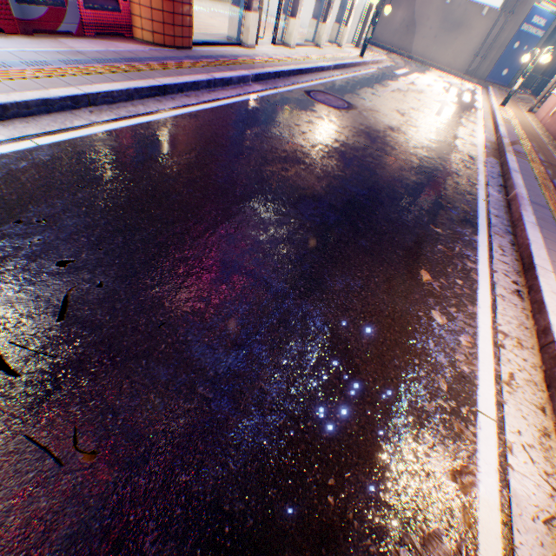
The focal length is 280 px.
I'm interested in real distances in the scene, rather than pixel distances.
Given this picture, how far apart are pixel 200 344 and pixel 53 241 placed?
1.54m

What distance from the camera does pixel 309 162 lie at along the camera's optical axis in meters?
4.55

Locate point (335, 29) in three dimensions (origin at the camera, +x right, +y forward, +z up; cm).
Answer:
(290, 1396, 1250)

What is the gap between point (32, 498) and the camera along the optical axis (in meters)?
1.29

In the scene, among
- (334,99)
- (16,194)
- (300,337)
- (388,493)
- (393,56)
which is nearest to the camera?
(388,493)

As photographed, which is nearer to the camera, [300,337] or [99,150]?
[300,337]

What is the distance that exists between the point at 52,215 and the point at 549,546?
430 centimetres

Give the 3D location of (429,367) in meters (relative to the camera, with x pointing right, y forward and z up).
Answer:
(1.27, 2.33, -0.75)

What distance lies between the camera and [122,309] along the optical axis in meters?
2.03

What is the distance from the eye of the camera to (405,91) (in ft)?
37.6

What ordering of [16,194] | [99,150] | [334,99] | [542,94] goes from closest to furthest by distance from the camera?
[16,194] < [99,150] < [334,99] < [542,94]

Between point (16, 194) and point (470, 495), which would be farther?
point (16, 194)

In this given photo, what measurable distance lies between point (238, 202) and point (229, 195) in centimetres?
17

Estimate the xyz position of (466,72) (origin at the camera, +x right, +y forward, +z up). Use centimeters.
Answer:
(1468, 2159, 1596)

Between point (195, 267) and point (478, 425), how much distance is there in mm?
2563

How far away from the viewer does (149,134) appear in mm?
3906

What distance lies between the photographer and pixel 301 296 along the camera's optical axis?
99.6 inches

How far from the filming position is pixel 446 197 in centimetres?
490

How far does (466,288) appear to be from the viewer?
3.22m

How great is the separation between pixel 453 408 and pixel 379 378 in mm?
606

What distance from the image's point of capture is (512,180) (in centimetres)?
583

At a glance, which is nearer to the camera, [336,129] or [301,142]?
[301,142]

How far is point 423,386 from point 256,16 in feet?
34.4
